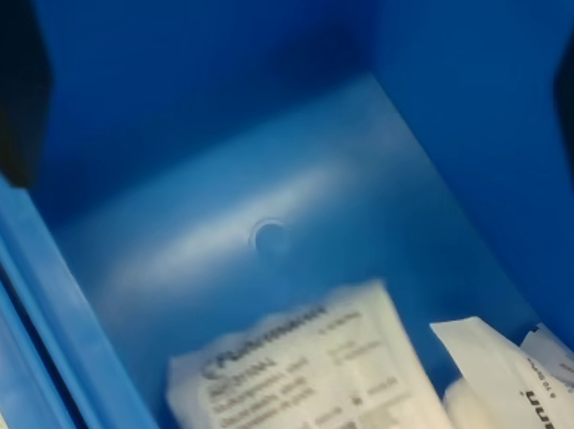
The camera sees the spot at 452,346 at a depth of 9 inches.
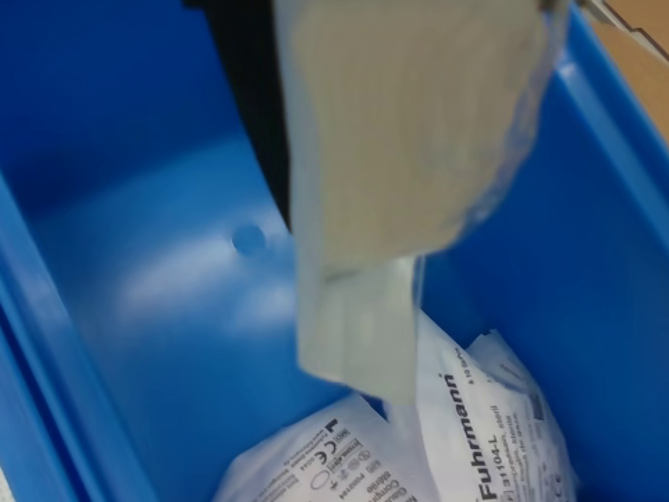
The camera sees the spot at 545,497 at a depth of 10 inches.
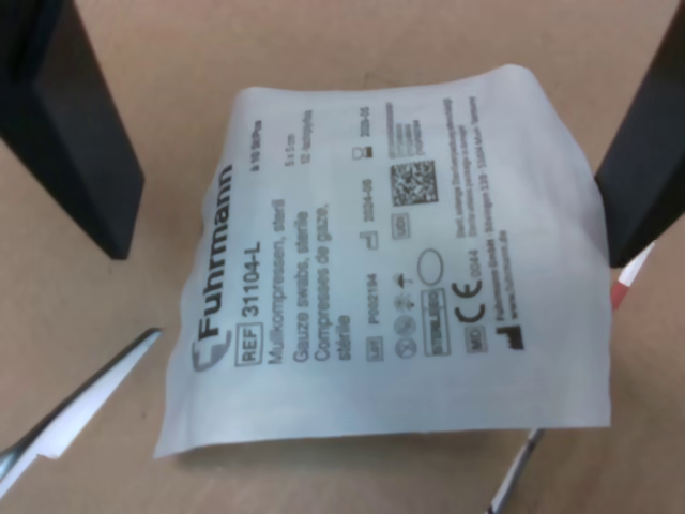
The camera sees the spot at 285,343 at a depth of 4 inches.
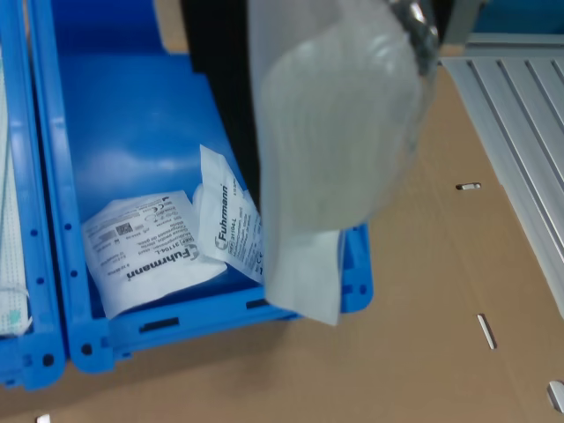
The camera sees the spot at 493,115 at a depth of 21 inches.
